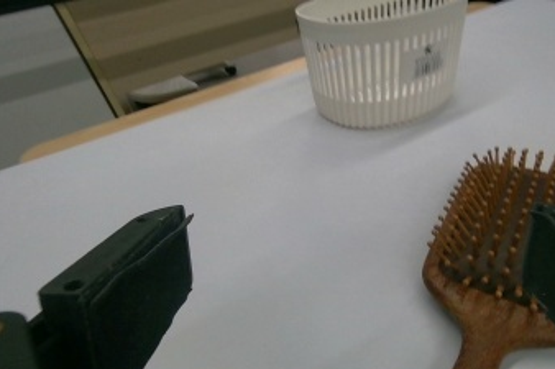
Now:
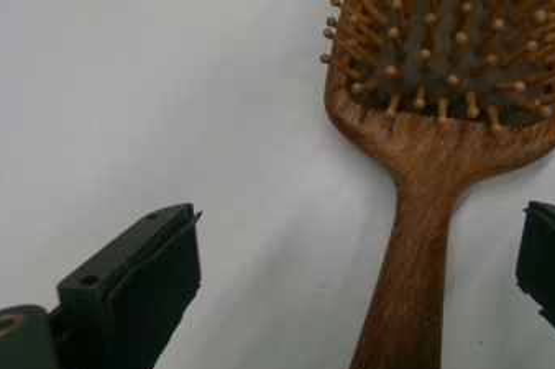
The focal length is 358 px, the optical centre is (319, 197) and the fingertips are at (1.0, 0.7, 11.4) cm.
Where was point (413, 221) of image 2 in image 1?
[472, 357]
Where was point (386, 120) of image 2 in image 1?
[461, 290]
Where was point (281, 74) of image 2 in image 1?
[396, 250]
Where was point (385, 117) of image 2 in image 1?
[460, 287]
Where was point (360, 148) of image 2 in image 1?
[440, 304]
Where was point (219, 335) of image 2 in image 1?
out of view
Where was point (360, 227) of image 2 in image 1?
[430, 361]
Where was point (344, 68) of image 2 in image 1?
[439, 253]
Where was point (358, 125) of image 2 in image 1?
[442, 289]
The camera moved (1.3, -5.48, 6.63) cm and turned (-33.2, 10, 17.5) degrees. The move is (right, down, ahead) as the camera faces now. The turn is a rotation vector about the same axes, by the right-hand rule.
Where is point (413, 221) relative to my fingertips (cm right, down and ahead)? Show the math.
Match in image 1: (472, 357)
Lens distortion: small
Without the rotation = (472, 357) rotated by (33.2, -10, -17.5) degrees = (403, 101)
Parallax in y = 101 - 221 = -120 px
Pixels from centre = 101 - 197 = -96 px
Depth = (focal length * move down - pixels from centre * move ahead) / parallax = (358 * (-5.48) - (-96) * 6.63) / (-120) = (-1961.84 - (-636.48)) / (-120) = -1325.36 / (-120) = 11.0 cm
Right of the camera = (x - centre x) * depth / focal length = (413 - 319) * 11.0 / 358 = 2.9 cm
Down from the camera = (y - centre y) * depth / focal length = (221 - 197) * 11.0 / 358 = 0.7 cm
From the fingertips = (right, down, depth) - fingertips = (2.9, 0.7, 11.0) - (1.0, 0.7, 11.4) = (1.9, 0.0, -0.4) cm
If I closed now, would that point be between the fingertips? yes
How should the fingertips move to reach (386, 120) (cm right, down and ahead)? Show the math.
Match in image 1: (461, 290)
Lens distortion: small
Without the rotation = (461, 290) rotated by (33.2, -10, -17.5) degrees = (386, 41)
Parallax in y = 41 - 120 = -79 px
Pixels from centre = 41 - 197 = -156 px
Depth = (focal length * move down - pixels from centre * move ahead) / parallax = (358 * (-5.48) - (-156) * 6.63) / (-79) = (-1961.84 - (-1034.28)) / (-79) = -927.56 / (-79) = 11.7 cm
Right of the camera = (x - centre x) * depth / focal length = (386 - 319) * 11.7 / 358 = 2.2 cm
Down from the camera = (y - centre y) * depth / focal length = (120 - 197) * 11.7 / 358 = -2.5 cm
From the fingertips = (right, down, depth) - fingertips = (2.2, -2.5, 11.7) - (1.0, 0.7, 11.4) = (1.2, -3.2, 0.3) cm
If I closed now, would that point be between the fingertips? no
